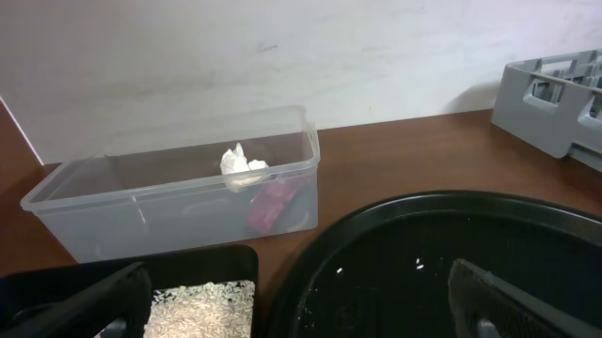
To be in line with the shallow black tray seen at (360, 291), the fingertips should slide 6 cm right.
The gripper's remaining advance to be level with the shallow black tray seen at (360, 291) is 13 cm.
On the wrist cam picture, the shallow black tray seen at (360, 291) is away from where the fingers aim, vertically, by 15 cm down.
